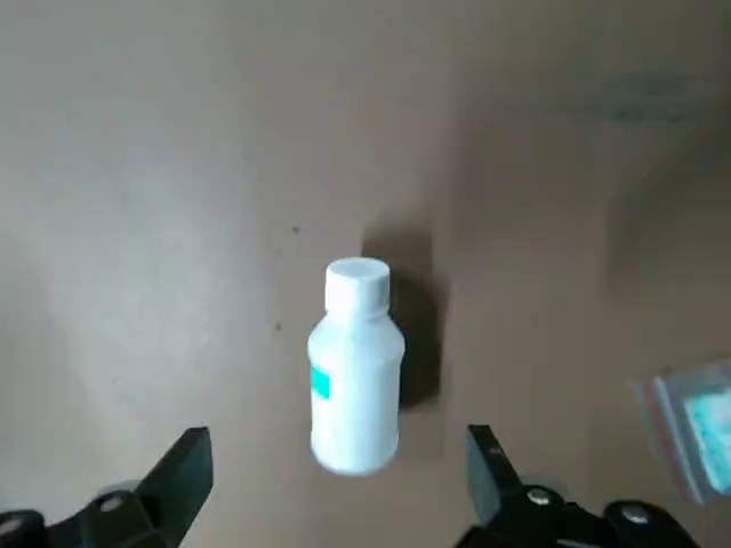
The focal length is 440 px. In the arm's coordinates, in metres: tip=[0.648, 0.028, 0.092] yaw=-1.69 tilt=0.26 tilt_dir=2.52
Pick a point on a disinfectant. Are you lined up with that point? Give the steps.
Disinfectant: at (356, 394)
Where the gripper would land: (360, 367)
Error right in the image ≈ -0.001 m
Error up in the image ≈ -0.014 m
Image right, in the arm's axes = (cos(yaw), sin(yaw)) = (cos(-1.69), sin(-1.69)) = (-0.119, -0.993)
Image up, in the arm's axes = (-sin(yaw), cos(yaw)) = (0.993, -0.119)
Move = error right × image right + error up × image up = -0.001 × (-0.119, -0.993) + (-0.014) × (0.993, -0.119) = (-0.014, 0.003) m
New position = tip + move = (0.648, 0.028) + (-0.014, 0.003) = (0.634, 0.031) m
Distance to move = √((-0.014)² + 0.003²) = 0.014 m
Lined up (within 0.02 m)? 0.014 < 0.02, so yes
